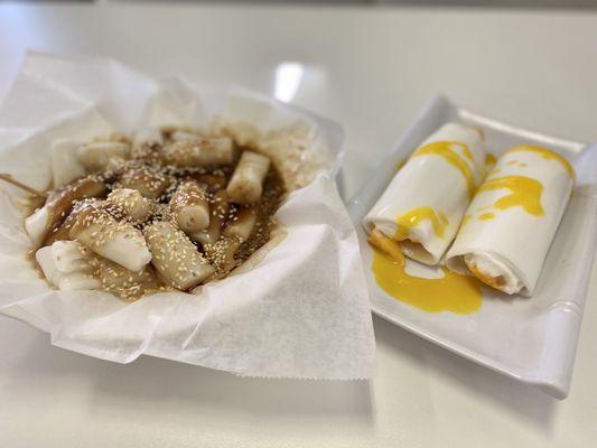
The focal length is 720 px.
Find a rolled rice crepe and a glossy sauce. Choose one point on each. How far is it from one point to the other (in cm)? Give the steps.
Rolled rice crepe: at (513, 220), depth: about 41.4 cm
Glossy sauce: at (428, 288), depth: about 40.7 cm
Difference across the image: about 6.3 cm
Depth difference = 41.4 - 40.7 = 0.7 cm
Total distance = sqrt(difference across the image^2 + depth difference^2) = sqrt(6.3^2 + 0.7^2) = 6.3 cm
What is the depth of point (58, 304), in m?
0.373
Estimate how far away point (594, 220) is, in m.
0.437
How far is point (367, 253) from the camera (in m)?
0.423
